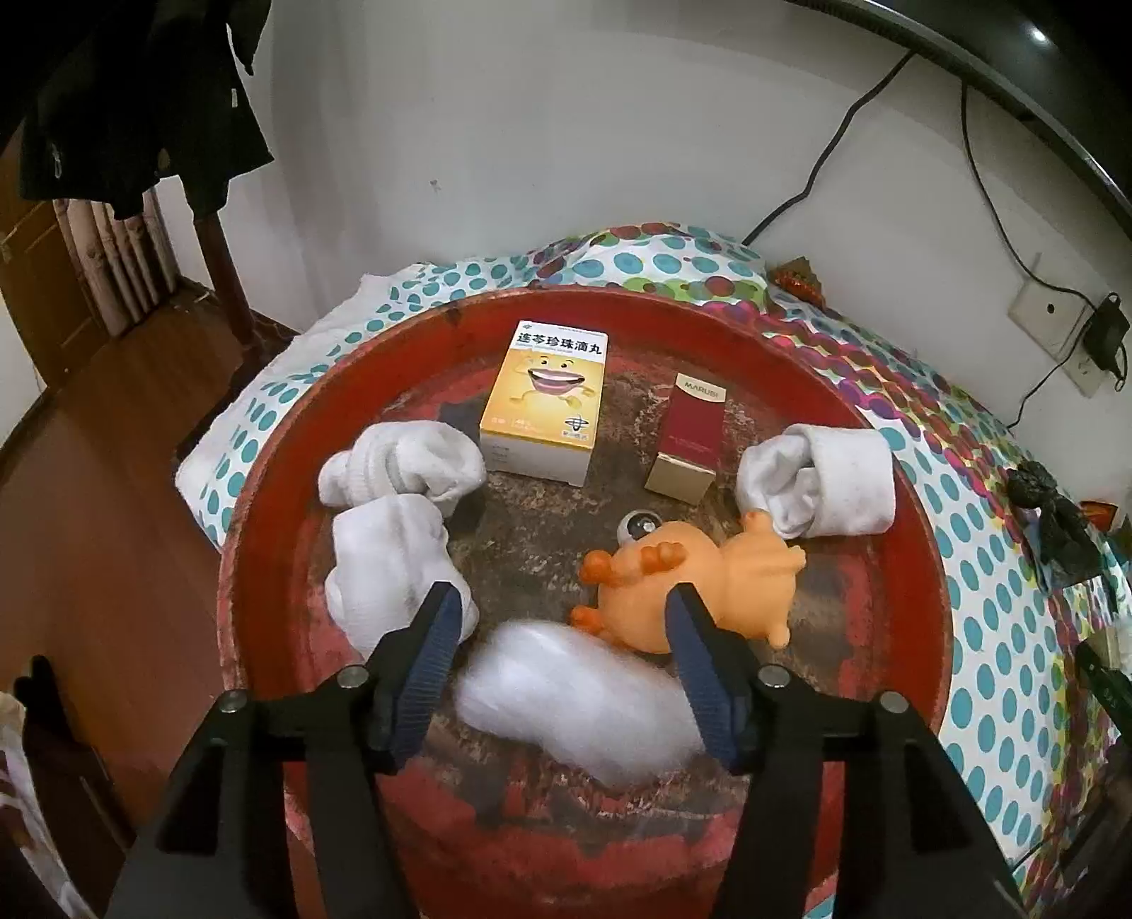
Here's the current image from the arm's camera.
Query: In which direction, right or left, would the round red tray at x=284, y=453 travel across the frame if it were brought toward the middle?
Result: Right
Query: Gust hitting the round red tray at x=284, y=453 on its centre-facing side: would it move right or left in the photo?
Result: Left
